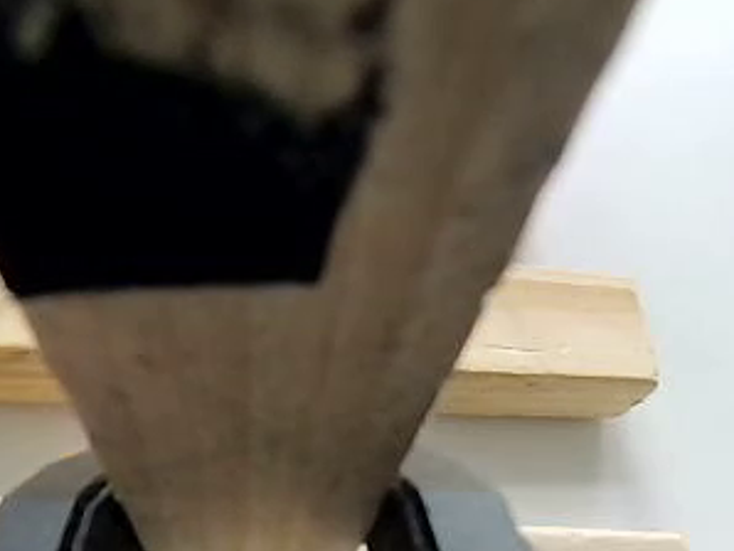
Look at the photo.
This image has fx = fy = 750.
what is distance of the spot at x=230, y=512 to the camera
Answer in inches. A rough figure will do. about 3 in
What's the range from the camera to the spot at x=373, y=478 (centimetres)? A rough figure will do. about 7 cm
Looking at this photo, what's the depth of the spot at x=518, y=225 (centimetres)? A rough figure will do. about 5 cm
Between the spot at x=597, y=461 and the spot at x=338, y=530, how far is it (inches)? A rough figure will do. about 5 in
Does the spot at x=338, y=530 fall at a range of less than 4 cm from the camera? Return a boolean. false
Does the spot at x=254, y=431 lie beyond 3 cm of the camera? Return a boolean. true
